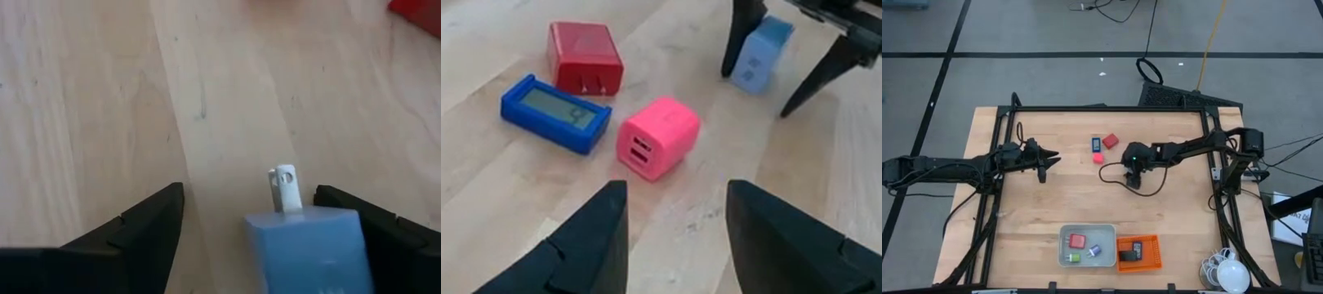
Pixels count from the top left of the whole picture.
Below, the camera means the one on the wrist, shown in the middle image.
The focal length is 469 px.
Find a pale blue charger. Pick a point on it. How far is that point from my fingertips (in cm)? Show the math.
Where the fingertips would meet: pixel (675, 196), depth ~ 11.0 cm
Pale blue charger: pixel (761, 55), depth ~ 36.4 cm
Forward = object depth - fingertip depth = 36.4 - 11.0 = 25.4 cm
Right of the fingertips ~ 9.1 cm
Down from the fingertips ~ -6.5 cm
Straight-line distance = sqrt(forward**2 + right**2 + down**2) = sqrt(25.4**2 + 9.1**2 + (-6.5)**2) = 27.8 cm
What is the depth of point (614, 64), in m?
0.324
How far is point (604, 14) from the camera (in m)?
0.433
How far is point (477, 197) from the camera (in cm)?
24.7
